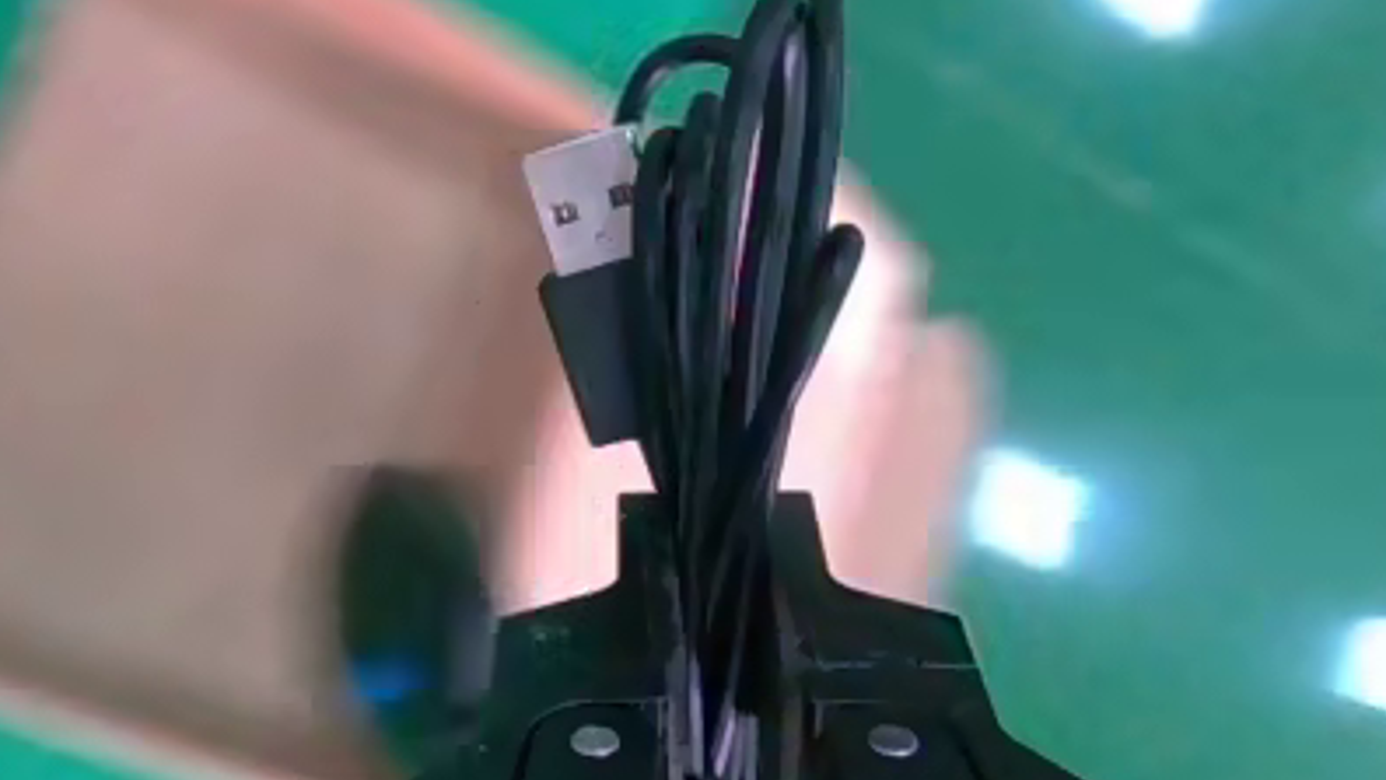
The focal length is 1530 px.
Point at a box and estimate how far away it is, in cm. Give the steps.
Pixel: (187, 449)
Opposite edges: (119, 757), (448, 4)
Size in pixels = sqrt((448 - 119)**2 + (757 - 4)**2) = 822 px
Physical size ~ 24.3 cm
Distance = focal length * physical size / size in pixels = 1530 * 24.3 / 822 = 45.2 cm
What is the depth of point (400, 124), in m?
0.480
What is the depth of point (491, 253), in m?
0.500
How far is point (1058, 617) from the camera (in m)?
0.656
